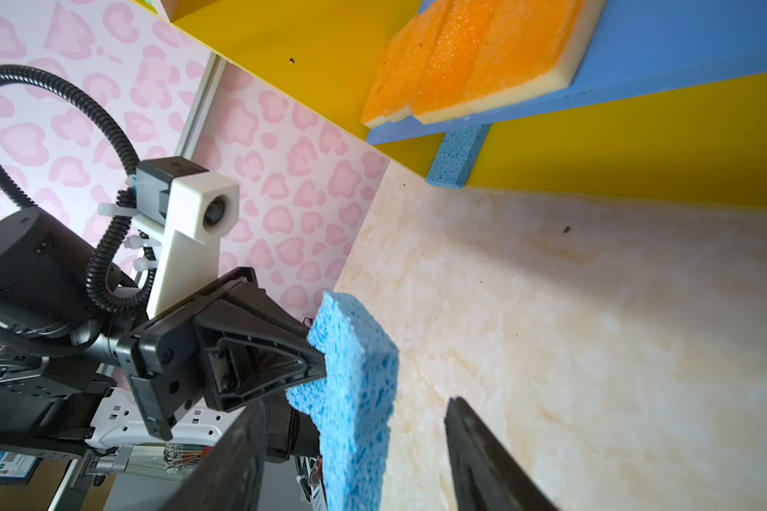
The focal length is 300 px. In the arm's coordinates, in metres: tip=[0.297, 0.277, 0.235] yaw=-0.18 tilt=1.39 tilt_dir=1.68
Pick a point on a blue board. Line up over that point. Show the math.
Blue board: at (686, 31)
Spot straight below the gripper: (389, 423)
Offset right in the image ≈ 0.134 m
Offset up in the image ≈ 0.115 m
Image right, in the arm's axes = (cos(yaw), sin(yaw)) = (cos(-0.18), sin(-0.18)) = (0.984, -0.179)
Image up, in the arm's axes = (-sin(yaw), cos(yaw)) = (0.179, 0.984)
Move = offset right · image right + offset up · image up = 0.134 · (0.984, -0.179) + 0.115 · (0.179, 0.984) = (0.152, 0.089) m
Target = tip + move = (0.297, 0.277) + (0.152, 0.089) = (0.449, 0.366) m
Distance to move = √(0.152² + 0.089²) = 0.176 m
Lined up before moving (within 0.02 m)? 0.176 ≥ 0.02, so no
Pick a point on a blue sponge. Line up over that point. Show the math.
Blue sponge: at (462, 142)
Spot straight below the gripper: (389, 423)
Offset right in the image ≈ -0.011 m, after correcting for the viewing angle (in raw pixels, the point is right of the landing spot)
Offset up in the image ≈ 0.358 m
Image right, in the arm's axes = (cos(yaw), sin(yaw)) = (cos(-0.18), sin(-0.18)) = (0.984, -0.179)
Image up, in the arm's axes = (-sin(yaw), cos(yaw)) = (0.179, 0.984)
Move = offset right · image right + offset up · image up = -0.011 · (0.984, -0.179) + 0.358 · (0.179, 0.984) = (0.053, 0.354) m
Target = tip + move = (0.297, 0.277) + (0.053, 0.354) = (0.350, 0.631) m
Distance to move = √(0.053² + 0.354²) = 0.358 m
Lined up before moving (within 0.02 m)? 0.358 ≥ 0.02, so no
